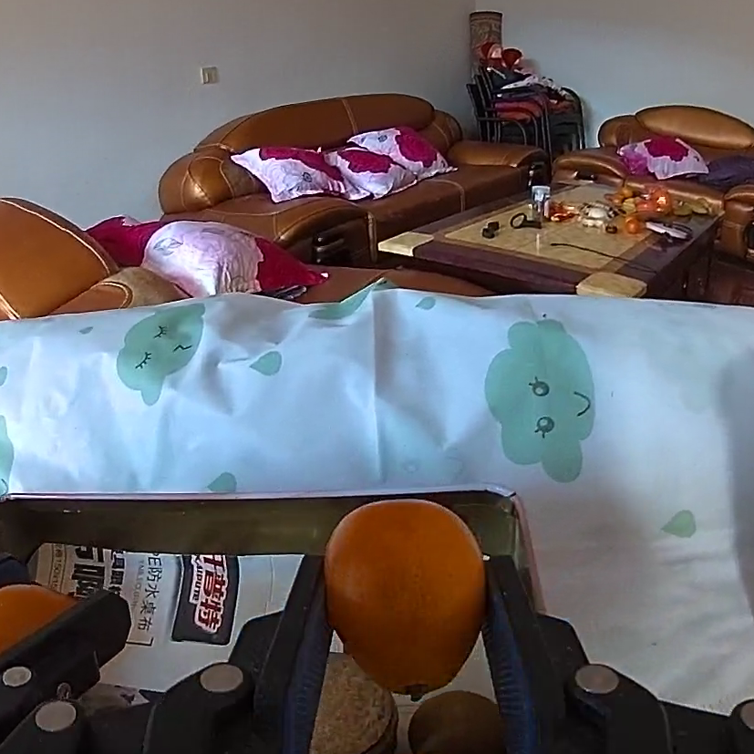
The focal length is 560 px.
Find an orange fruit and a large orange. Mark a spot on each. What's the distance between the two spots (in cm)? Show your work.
Orange fruit: at (403, 562), depth ≈ 10.3 cm
Large orange: at (13, 612), depth ≈ 11.9 cm
Difference across the image ≈ 10.9 cm
Depth difference = 11.9 − 10.3 = 1.6 cm
Distance = √(difference across the image² + depth difference²) = √(10.9² + 1.6²) = 11.0 cm
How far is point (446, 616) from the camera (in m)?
0.10
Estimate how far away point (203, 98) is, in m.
2.35
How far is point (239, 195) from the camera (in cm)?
223.8
